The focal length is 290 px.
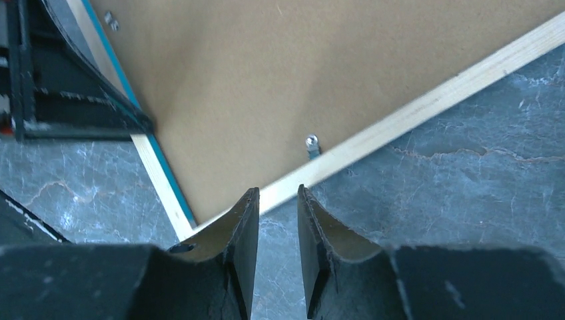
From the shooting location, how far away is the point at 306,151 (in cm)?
21.3

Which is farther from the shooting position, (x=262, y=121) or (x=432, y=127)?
(x=262, y=121)

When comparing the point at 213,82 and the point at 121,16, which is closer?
the point at 213,82

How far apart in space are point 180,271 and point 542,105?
0.715ft

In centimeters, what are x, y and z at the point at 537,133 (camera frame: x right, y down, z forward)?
(15.3, -1.7, 17.0)

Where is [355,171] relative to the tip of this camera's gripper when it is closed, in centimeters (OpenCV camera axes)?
(5.4, -1.0, 5.3)

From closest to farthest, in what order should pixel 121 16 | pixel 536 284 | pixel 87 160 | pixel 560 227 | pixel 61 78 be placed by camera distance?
pixel 536 284 < pixel 560 227 < pixel 61 78 < pixel 121 16 < pixel 87 160

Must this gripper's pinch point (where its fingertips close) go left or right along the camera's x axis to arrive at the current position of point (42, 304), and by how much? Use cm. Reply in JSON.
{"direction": "left", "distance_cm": 2.4}

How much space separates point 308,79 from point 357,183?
8.3 centimetres

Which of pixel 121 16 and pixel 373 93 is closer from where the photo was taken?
pixel 373 93

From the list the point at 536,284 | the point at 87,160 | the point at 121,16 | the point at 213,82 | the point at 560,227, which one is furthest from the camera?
the point at 87,160

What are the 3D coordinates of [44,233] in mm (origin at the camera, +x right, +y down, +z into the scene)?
(-247, 75, 298)

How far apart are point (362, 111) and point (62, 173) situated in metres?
0.298

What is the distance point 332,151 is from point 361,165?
0.074 feet

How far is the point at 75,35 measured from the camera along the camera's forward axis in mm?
278

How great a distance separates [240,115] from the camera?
0.747 feet

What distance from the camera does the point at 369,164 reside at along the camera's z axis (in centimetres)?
20.0

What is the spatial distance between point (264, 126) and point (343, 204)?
8.3cm

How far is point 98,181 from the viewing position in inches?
10.87

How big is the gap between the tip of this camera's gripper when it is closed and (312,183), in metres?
0.066

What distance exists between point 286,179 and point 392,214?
0.078 meters

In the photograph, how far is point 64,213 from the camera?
290 millimetres

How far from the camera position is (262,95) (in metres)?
0.223

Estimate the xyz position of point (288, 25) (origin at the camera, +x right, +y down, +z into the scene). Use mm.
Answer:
(6, -102, 215)

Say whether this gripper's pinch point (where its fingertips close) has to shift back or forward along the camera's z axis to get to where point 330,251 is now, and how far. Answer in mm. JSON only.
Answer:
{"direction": "back", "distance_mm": 81}

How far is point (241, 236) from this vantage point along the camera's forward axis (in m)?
0.086

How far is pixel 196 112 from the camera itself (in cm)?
23.9
